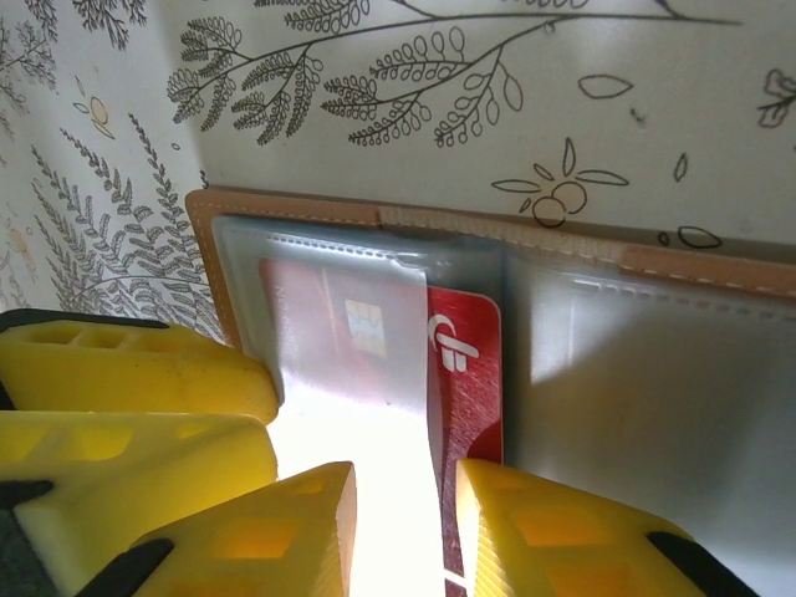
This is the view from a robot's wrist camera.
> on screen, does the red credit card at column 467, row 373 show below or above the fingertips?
above
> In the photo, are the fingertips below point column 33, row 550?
no
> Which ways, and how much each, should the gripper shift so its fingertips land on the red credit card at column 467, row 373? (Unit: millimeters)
right: 10, then up: 24, then forward: 1
